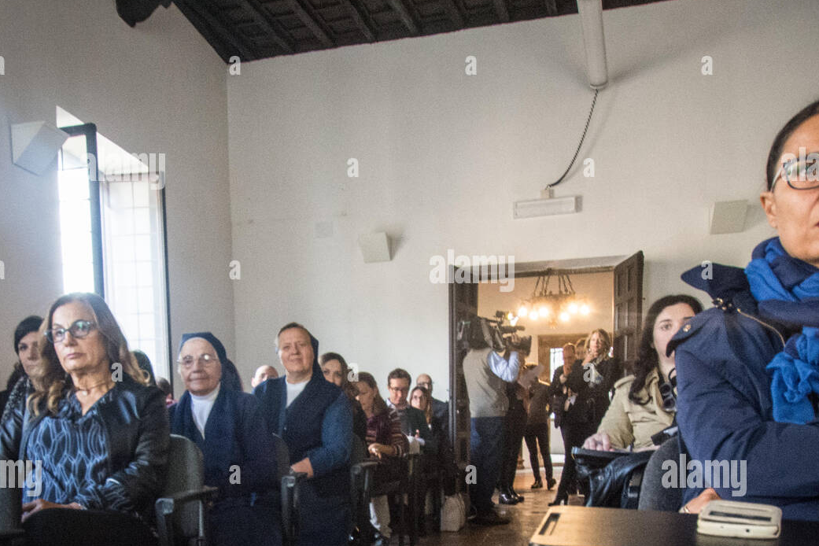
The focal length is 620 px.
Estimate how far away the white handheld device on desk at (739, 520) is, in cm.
79.5
